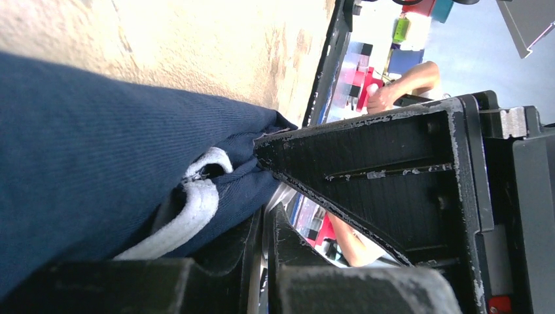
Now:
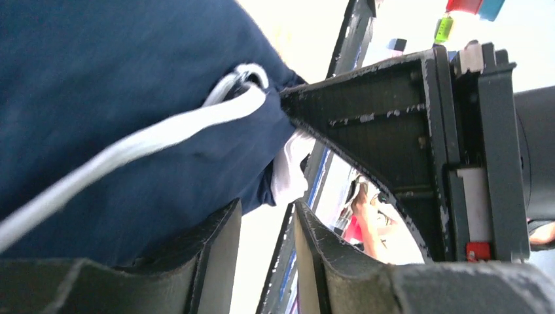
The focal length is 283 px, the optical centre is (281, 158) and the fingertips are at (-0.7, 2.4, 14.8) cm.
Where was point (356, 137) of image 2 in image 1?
[358, 194]
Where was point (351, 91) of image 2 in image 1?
[349, 139]
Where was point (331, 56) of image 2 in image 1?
[315, 74]
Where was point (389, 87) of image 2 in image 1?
[396, 134]
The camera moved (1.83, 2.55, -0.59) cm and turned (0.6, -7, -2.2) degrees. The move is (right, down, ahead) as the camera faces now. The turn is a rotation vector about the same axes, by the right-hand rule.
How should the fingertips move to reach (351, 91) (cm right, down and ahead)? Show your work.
Match in image 1: (349, 139)
Lens distortion: small
Without the rotation = (349, 139) rotated by (-0.6, 7, 2.2) degrees = (387, 145)
Parallax in y = 145 − 91 = 54 px
Pixels from centre = 145 − 158 = -13 px
Depth = (focal length × move down − pixels from centre × move ahead) / parallax = (283 × 2.55 − (-13) × (-0.59)) / 54 = (721.65 − 7.67) / 54 = 713.98 / 54 = 13.2 cm
Right of the camera = (x − centre x) × depth / focal length = (351 − 281) × 13.2 / 283 = 3.3 cm
Down from the camera = (y − centre y) × depth / focal length = (91 − 158) × 13.2 / 283 = -3.1 cm
Offset = (right, down, depth) − fingertips = (3.3, -3.1, 13.2) − (-0.7, 2.4, 14.8) = (4.0, -5.5, -1.6) cm
Between the fingers? no
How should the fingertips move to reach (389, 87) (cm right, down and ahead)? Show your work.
Match in image 1: (396, 134)
Lens distortion: small
Without the rotation = (396, 134) rotated by (-0.6, 7, 2.2) degrees = (439, 141)
Parallax in y = 141 − 87 = 54 px
Pixels from centre = 141 − 158 = -17 px
Depth = (focal length × move down − pixels from centre × move ahead) / parallax = (283 × 2.55 − (-17) × (-0.59)) / 54 = (721.65 − 10.03) / 54 = 711.62 / 54 = 13.2 cm
Right of the camera = (x − centre x) × depth / focal length = (389 − 281) × 13.2 / 283 = 5.0 cm
Down from the camera = (y − centre y) × depth / focal length = (87 − 158) × 13.2 / 283 = -3.3 cm
Offset = (right, down, depth) − fingertips = (5.0, -3.3, 13.2) − (-0.7, 2.4, 14.8) = (5.7, -5.7, -1.6) cm
Between the fingers? no
